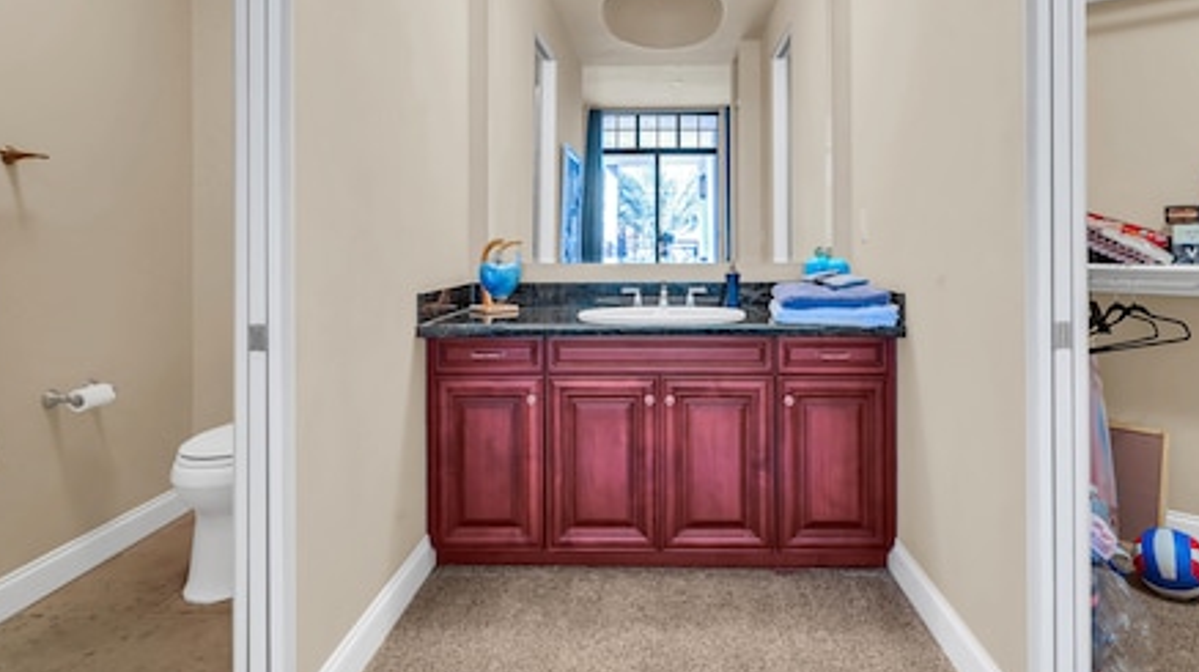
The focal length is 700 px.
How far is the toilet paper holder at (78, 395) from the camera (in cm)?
232.0
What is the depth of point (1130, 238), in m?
2.26
